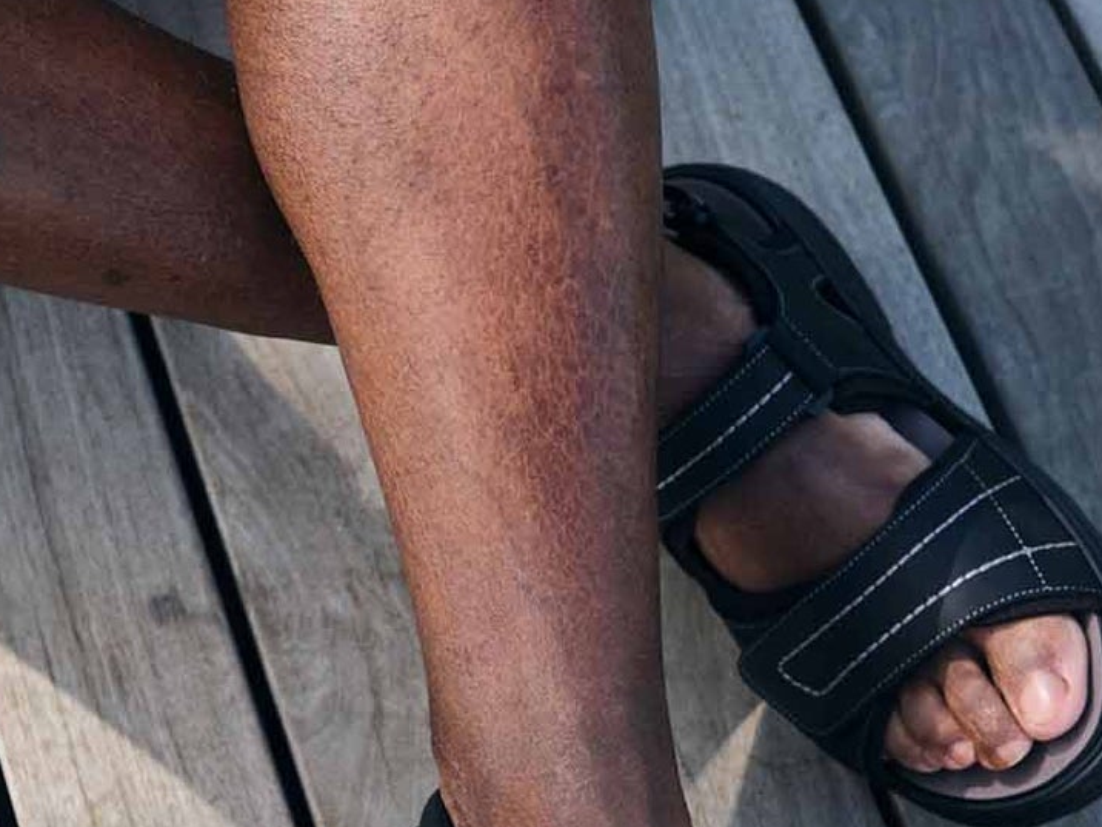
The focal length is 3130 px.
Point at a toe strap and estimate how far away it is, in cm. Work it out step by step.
Location: (921, 592)
Endpoints: (765, 698), (1045, 502)
Apparent size = √((1045 - 765)² + (698 - 502)²) = 342 px
True size ≈ 10.8 cm
Distance from the camera = focal length × true size / apparent size = 3130 × 10.8 / 342 = 98.8 cm
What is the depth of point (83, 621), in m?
1.05
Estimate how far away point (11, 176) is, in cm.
87.9
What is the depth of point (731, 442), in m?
0.99
